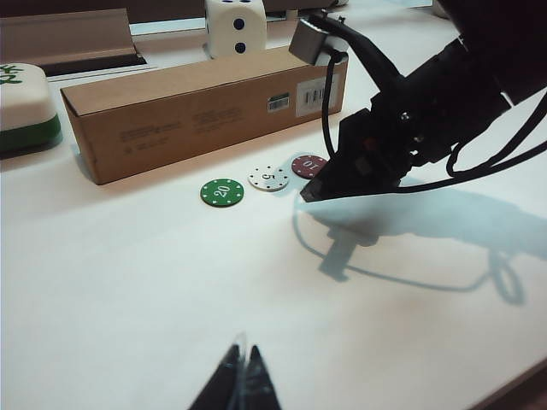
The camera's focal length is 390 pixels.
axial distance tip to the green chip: 24.1 cm.
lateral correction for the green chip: Left.
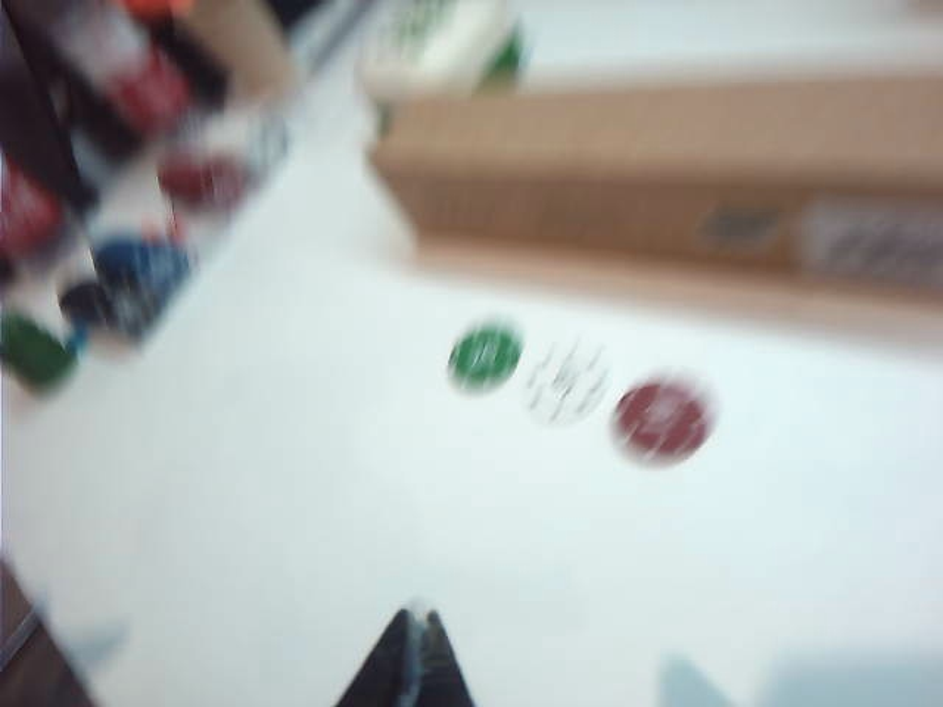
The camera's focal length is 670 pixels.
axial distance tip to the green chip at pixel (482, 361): 22.4 cm.
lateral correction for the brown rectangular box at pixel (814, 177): Right.
